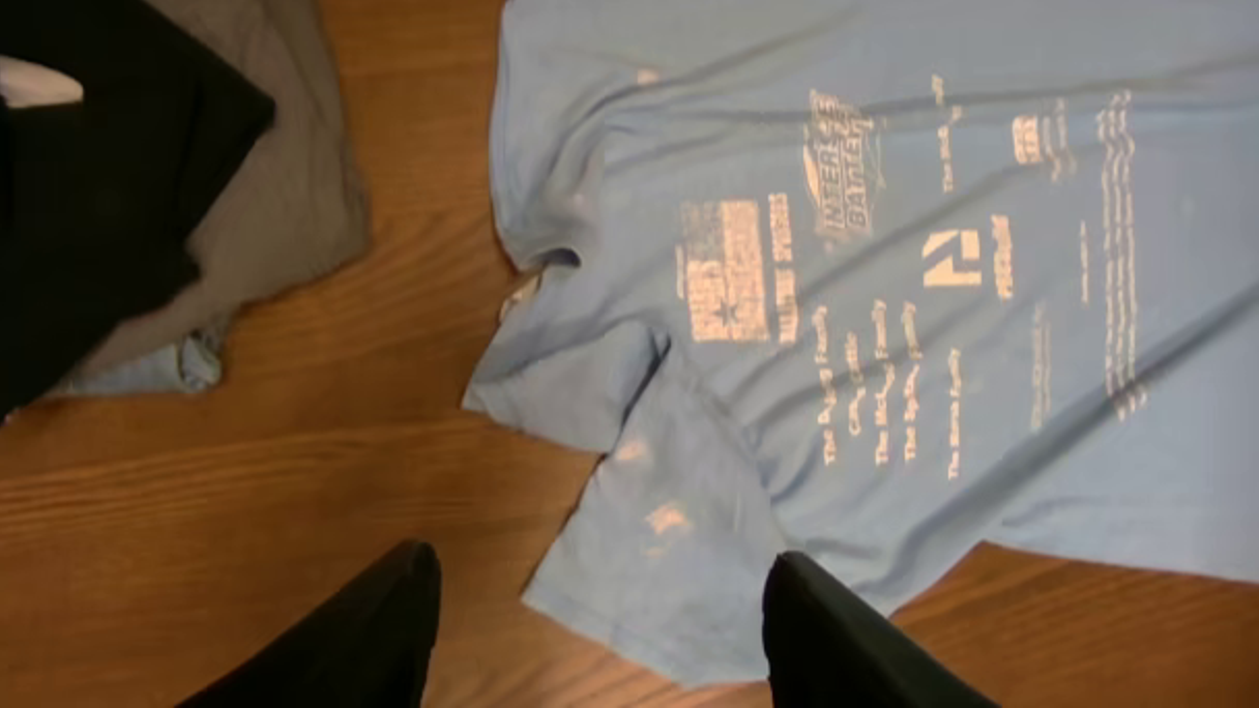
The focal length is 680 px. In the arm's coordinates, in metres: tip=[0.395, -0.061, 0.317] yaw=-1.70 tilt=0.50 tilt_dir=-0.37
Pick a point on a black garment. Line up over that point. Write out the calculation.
Black garment: pixel (81, 183)
Going straight down, the gripper lands at: (538, 405)
Gap right in the picture ≈ -0.206 m
Gap up in the picture ≈ 0.105 m
Picture right, in the arm's axes = (cos(yaw), sin(yaw)) = (cos(-1.70), sin(-1.70)) = (-0.129, -0.992)
Picture up, in the arm's axes = (-sin(yaw), cos(yaw)) = (0.992, -0.129)
Move = gap right × picture right + gap up × picture up = -0.206 × (-0.129, -0.992) + 0.105 × (0.992, -0.129) = (0.131, 0.191) m
Goal = tip + move = (0.395, -0.061) + (0.131, 0.191) = (0.526, 0.130) m
Distance to move = √(0.131² + 0.191²) = 0.232 m
Lined up to begin with (within 0.02 m)? 0.232 ≥ 0.02, so no
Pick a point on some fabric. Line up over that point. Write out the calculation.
Fabric: pixel (874, 179)
Going straight down, the gripper lands at: (538, 405)
Gap right in the picture ≈ 0.219 m
Gap up in the picture ≈ 0.147 m
Picture right, in the arm's axes = (cos(yaw), sin(yaw)) = (cos(-1.70), sin(-1.70)) = (-0.129, -0.992)
Picture up, in the arm's axes = (-sin(yaw), cos(yaw)) = (0.992, -0.129)
Move = gap right × picture right + gap up × picture up = 0.219 × (-0.129, -0.992) + 0.147 × (0.992, -0.129) = (0.118, -0.236) m
Goal = tip + move = (0.395, -0.061) + (0.118, -0.236) = (0.513, -0.297) m
Distance to move = √(0.118² + (-0.236)²) = 0.264 m
Lined up to begin with (within 0.02 m)? 0.264 ≥ 0.02, so no
